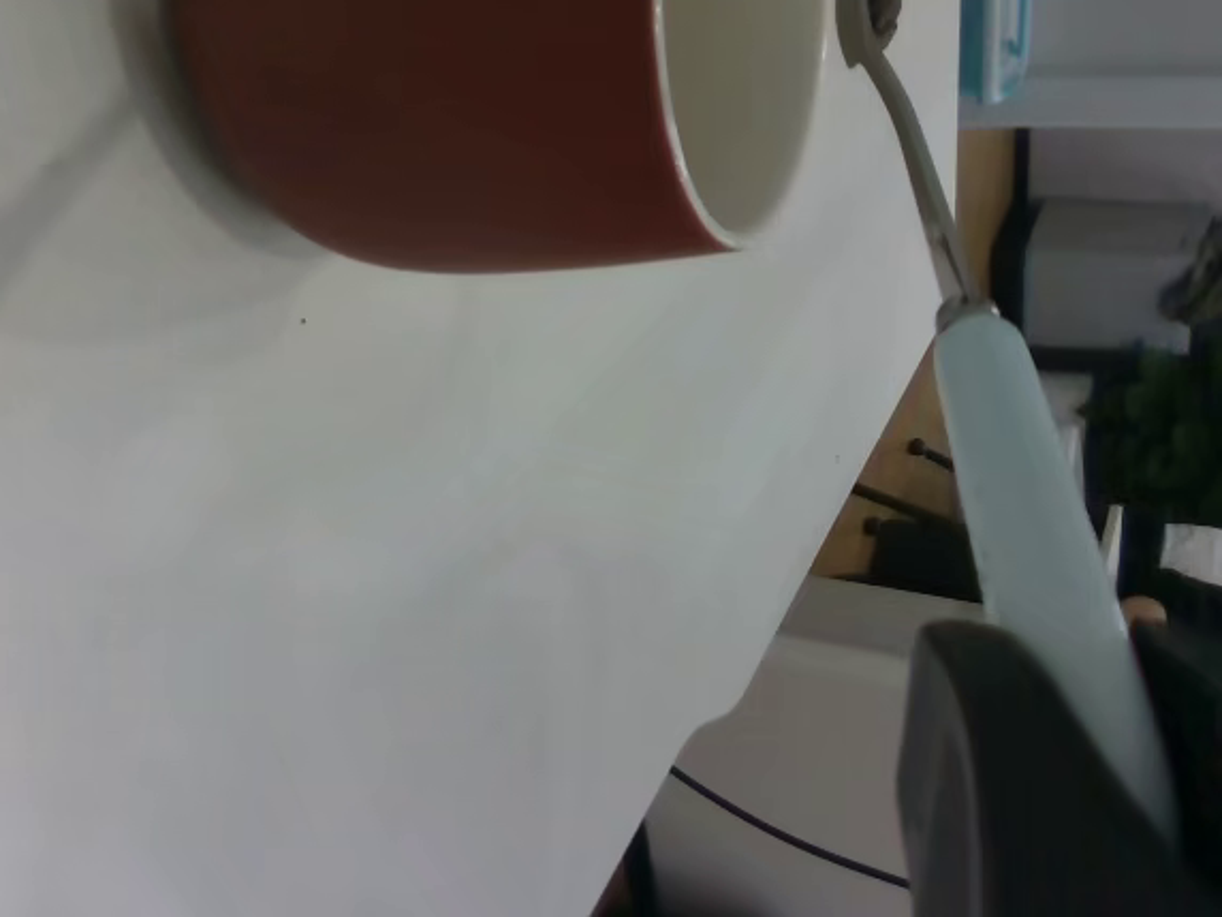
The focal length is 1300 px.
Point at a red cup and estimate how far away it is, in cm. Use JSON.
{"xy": [456, 82], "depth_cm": 19.1}
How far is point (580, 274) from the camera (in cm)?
37.2
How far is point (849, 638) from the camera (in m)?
1.744
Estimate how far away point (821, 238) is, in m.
0.580
